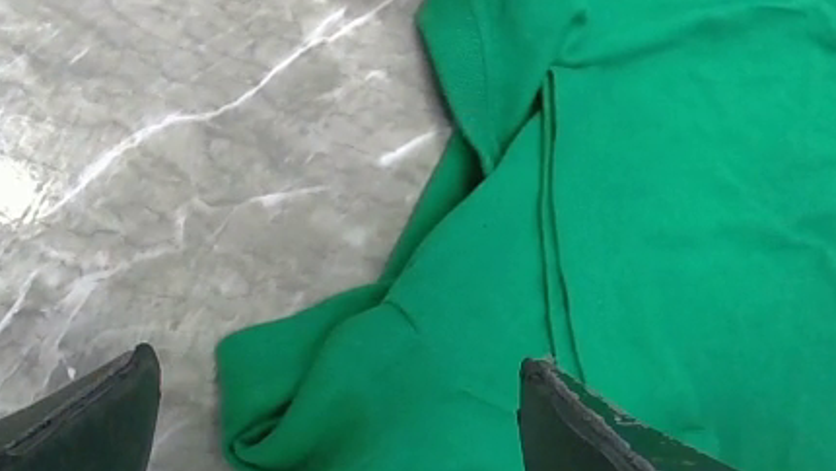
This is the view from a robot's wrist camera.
Operator: quick check: the green cloth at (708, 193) left or right of the tool tip
Robot: right
